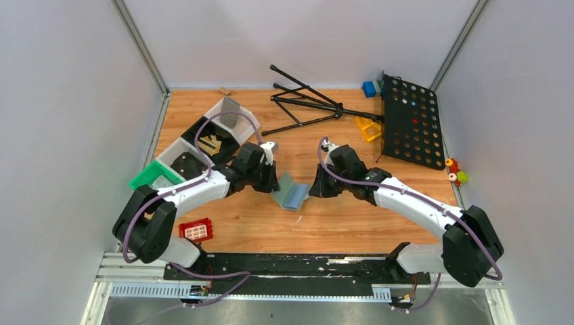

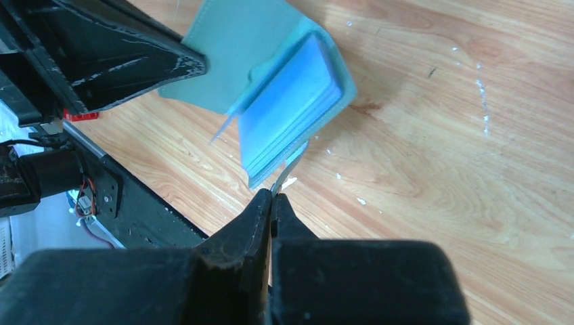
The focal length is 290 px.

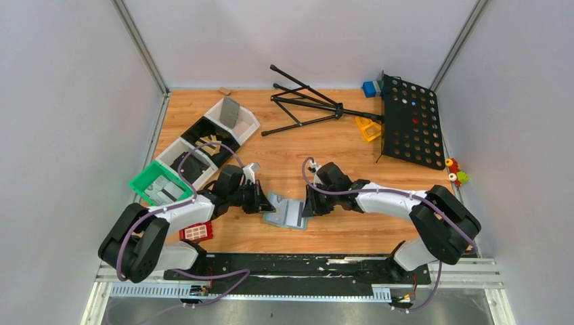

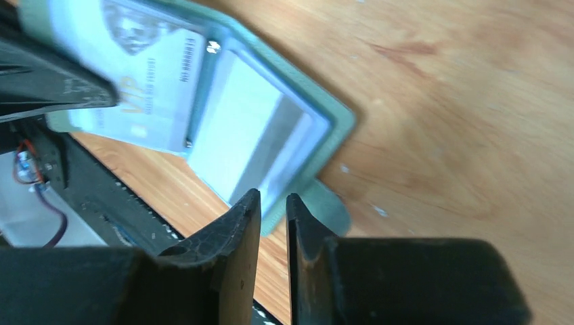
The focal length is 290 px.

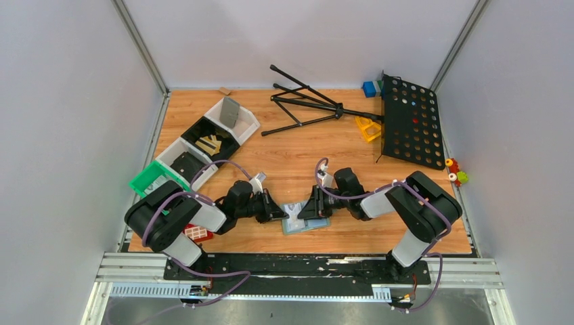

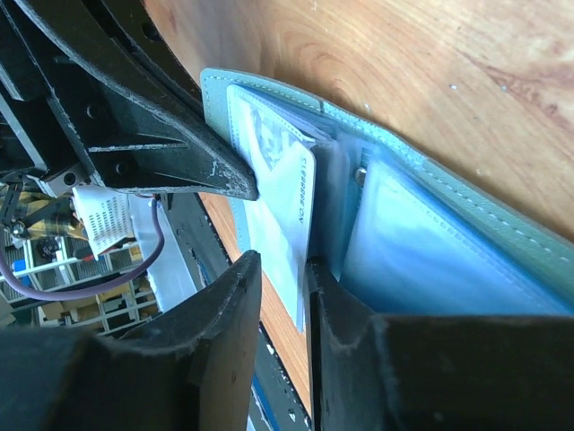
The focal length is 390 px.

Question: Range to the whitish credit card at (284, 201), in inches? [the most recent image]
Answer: Roughly 5.5 in

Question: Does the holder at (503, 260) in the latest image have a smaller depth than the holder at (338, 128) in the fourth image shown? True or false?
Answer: True

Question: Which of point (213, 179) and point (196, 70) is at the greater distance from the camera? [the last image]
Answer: Point (196, 70)

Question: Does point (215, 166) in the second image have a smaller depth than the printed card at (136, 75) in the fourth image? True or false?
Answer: False

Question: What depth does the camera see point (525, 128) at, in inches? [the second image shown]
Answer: Roughly 6.5 in

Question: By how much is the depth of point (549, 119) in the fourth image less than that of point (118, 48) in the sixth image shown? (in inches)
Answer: 2.4 in

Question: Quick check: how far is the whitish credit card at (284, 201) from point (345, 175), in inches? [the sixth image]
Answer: Roughly 1.2 in

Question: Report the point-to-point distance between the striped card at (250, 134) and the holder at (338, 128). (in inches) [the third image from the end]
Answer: Roughly 1.8 in

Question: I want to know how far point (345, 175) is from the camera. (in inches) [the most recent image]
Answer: Roughly 4.6 in

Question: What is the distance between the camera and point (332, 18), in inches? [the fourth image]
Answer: Roughly 4.5 in

